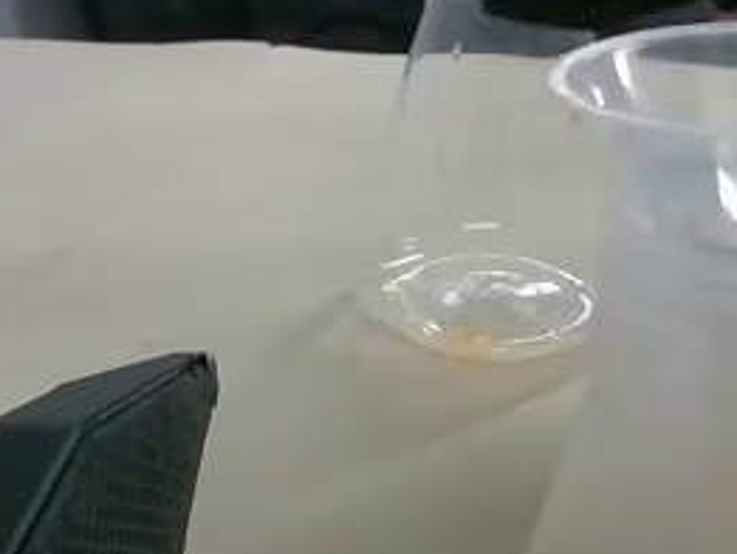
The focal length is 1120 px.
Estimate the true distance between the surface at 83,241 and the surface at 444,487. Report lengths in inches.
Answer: 8.7
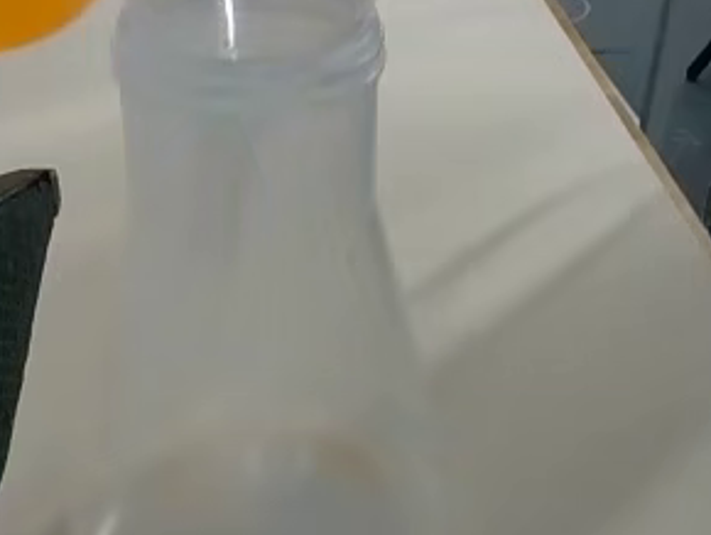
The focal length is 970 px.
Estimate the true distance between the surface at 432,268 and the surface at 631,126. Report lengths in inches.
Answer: 5.8
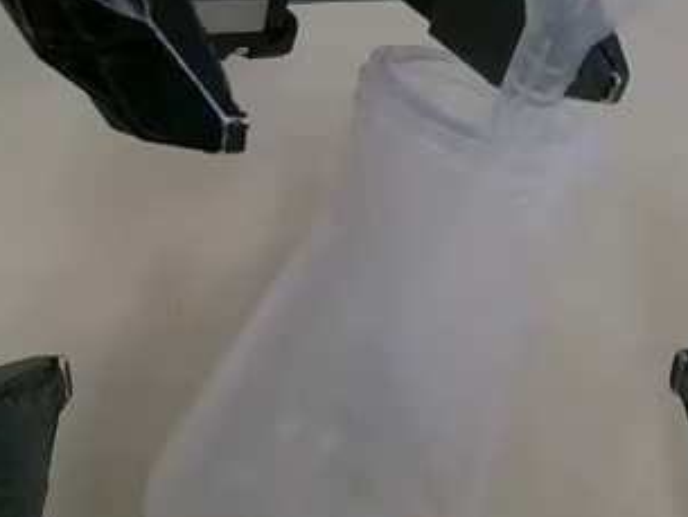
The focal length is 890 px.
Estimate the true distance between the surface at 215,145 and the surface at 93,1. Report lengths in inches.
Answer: 1.0
